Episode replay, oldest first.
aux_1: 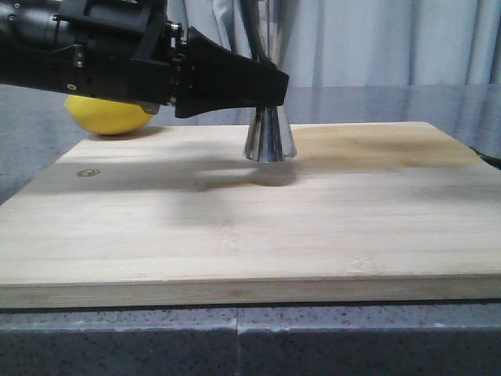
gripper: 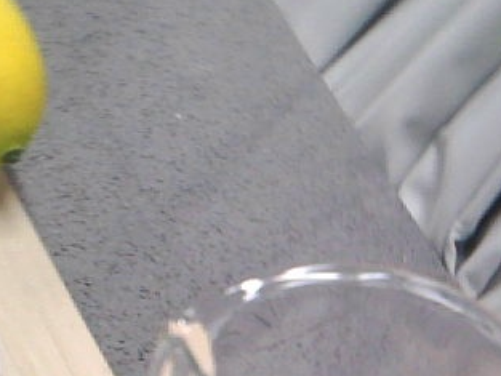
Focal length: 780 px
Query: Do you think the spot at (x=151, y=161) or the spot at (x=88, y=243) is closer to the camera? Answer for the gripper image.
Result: the spot at (x=88, y=243)
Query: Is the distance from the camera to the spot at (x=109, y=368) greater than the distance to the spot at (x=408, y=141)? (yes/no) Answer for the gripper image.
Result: no
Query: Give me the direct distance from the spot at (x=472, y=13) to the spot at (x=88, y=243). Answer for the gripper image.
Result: around 13.0 in
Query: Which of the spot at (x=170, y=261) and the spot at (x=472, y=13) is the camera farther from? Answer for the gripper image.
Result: the spot at (x=472, y=13)
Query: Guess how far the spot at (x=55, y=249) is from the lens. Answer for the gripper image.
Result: around 14.5 in
